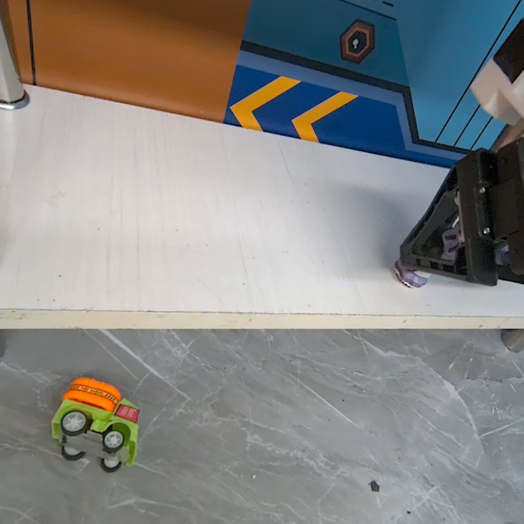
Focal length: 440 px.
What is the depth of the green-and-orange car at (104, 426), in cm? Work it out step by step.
Physical size ≈ 4.4 cm
Opposite edges: (57, 411), (137, 437)
Size in pixels = √((137 − 57)² + (437 − 411)²) = 84 px
Depth = focal length × physical size / size in pixels = 440 × 4.4 / 84 = 23.0 cm
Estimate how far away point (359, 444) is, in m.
0.324
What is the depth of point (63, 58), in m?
0.449
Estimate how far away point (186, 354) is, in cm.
31.6
